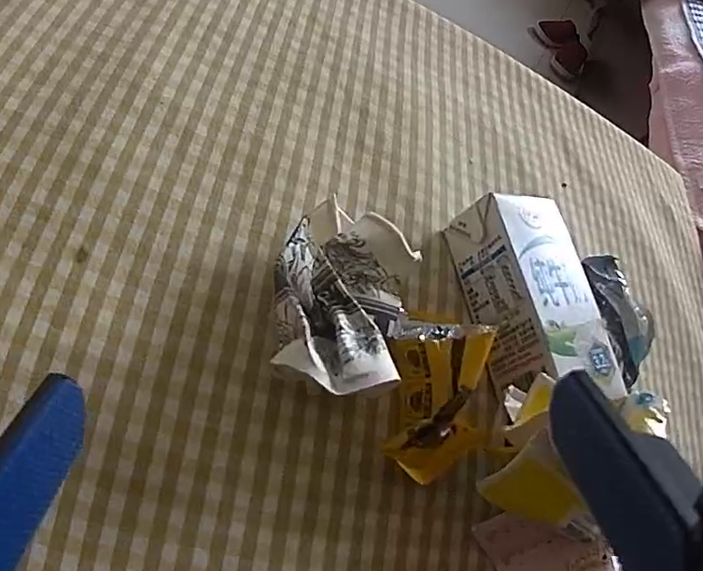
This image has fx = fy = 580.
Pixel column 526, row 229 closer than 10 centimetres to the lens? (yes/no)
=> No.
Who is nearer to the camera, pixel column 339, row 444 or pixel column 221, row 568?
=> Pixel column 221, row 568.
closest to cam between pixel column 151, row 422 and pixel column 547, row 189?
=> Pixel column 151, row 422.
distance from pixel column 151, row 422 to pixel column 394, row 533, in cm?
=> 10.1 centimetres.
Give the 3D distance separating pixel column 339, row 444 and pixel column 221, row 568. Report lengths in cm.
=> 6.5 centimetres.
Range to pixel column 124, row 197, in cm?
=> 20.9 centimetres.
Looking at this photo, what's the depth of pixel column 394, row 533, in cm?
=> 20.8 centimetres.
